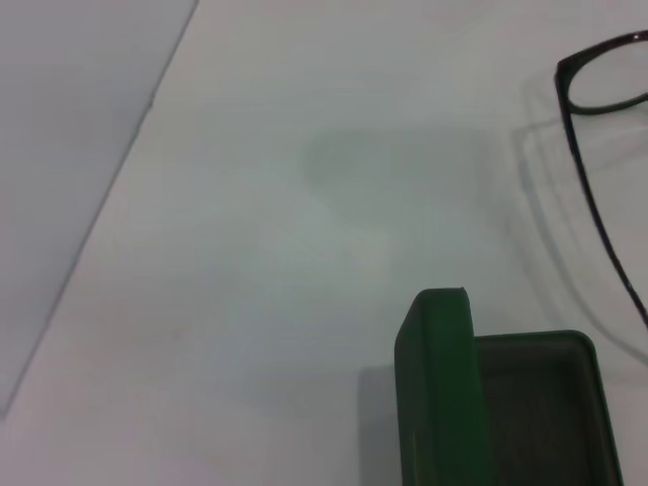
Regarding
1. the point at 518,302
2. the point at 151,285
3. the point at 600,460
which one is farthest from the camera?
the point at 151,285

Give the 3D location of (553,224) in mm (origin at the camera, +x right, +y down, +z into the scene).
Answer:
(117, -11, 309)

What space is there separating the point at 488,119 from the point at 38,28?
23.5 cm

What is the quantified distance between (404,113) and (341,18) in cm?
8.6

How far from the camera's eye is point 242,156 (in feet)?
1.21

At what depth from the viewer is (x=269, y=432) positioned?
0.30 m

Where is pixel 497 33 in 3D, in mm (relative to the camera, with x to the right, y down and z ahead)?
(105, -124, 363)

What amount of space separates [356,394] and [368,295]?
50 millimetres

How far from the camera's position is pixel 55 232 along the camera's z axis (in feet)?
1.13

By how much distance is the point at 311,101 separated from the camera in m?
0.37

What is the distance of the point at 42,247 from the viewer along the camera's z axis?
13.27 inches

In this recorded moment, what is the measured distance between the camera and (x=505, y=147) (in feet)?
1.09

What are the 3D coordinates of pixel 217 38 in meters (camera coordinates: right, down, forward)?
(-0.066, -0.137, 0.410)

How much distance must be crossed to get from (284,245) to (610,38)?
0.21 meters

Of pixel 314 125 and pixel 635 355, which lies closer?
pixel 635 355

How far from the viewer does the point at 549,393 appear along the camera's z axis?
0.890ft

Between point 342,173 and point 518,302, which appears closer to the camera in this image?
point 518,302

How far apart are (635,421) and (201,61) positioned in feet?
1.05

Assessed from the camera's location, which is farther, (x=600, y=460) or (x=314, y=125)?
(x=314, y=125)

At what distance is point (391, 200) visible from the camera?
334 millimetres

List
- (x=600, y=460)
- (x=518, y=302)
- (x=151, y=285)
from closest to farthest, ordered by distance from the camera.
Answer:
(x=600, y=460) < (x=518, y=302) < (x=151, y=285)

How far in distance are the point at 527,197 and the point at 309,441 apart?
0.536ft

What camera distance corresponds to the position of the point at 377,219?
0.33 meters
